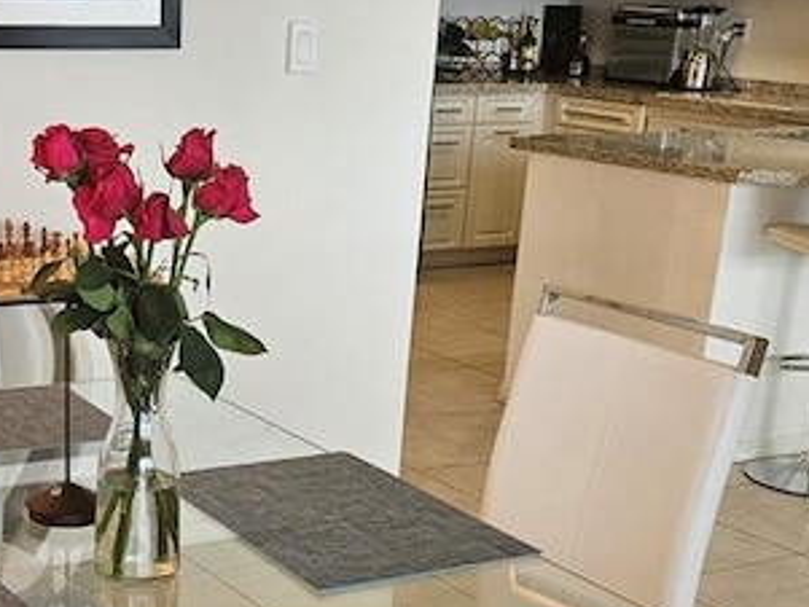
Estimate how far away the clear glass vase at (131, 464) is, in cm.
181.2
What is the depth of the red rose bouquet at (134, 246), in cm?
163.4
